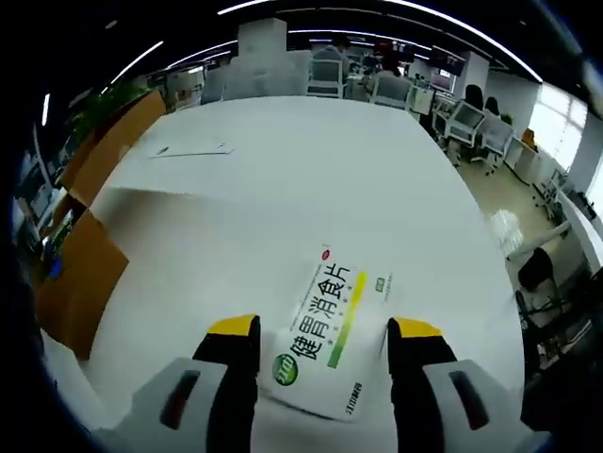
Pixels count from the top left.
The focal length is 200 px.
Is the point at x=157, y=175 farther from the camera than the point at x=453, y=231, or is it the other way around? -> point at x=157, y=175
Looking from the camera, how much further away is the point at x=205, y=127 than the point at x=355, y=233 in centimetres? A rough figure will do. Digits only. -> 25
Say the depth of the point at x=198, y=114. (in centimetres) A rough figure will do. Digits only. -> 61
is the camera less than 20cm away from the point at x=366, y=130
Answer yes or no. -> no
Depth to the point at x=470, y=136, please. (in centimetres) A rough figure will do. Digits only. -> 174
